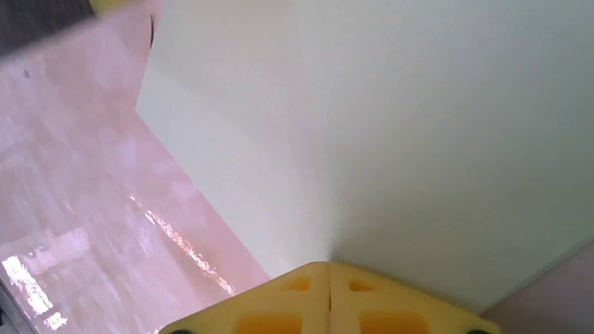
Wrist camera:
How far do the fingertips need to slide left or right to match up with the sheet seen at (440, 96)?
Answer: 1.6 cm to the right
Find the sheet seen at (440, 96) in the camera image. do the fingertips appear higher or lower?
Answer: lower
